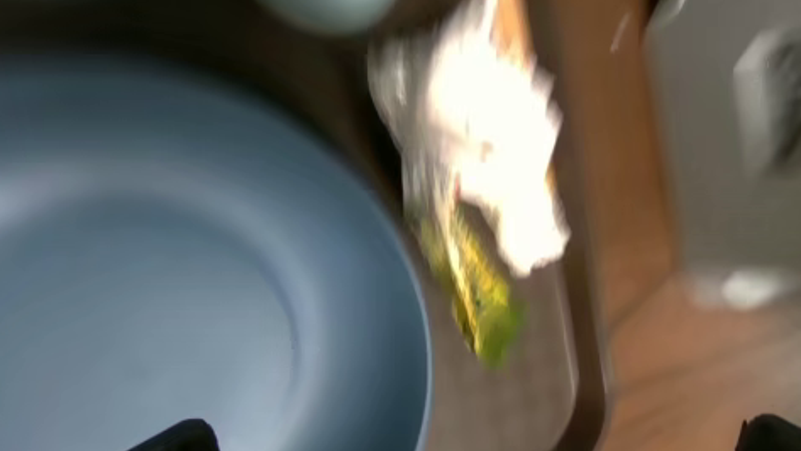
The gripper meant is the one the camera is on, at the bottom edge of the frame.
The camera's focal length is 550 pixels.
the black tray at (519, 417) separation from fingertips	19.5 cm
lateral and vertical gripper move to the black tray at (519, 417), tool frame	right by 2.1 cm, down by 12.8 cm
